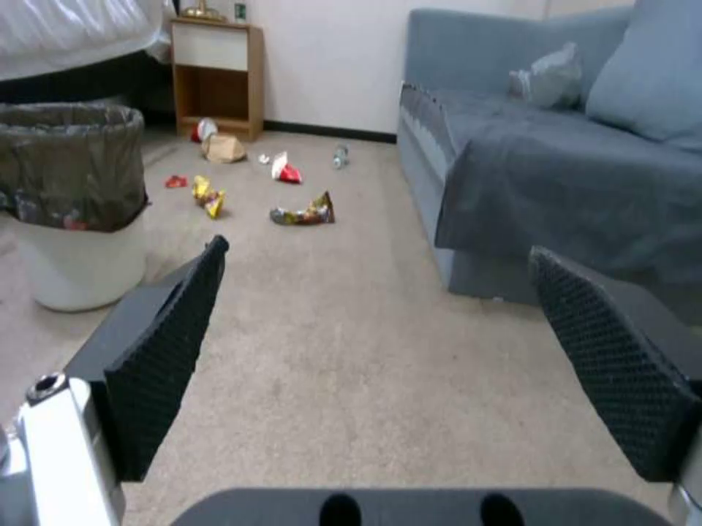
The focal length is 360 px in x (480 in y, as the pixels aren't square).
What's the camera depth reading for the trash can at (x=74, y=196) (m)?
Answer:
Looks like 0.583 metres.
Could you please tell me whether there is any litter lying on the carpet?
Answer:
Yes, there is.
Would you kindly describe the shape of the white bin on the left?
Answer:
It is roughly cylindrical, narrowing slightly towards the bottom.
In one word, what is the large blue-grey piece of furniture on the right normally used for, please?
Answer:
Sitting
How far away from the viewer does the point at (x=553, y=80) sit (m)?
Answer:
1.196 metres, roughly.
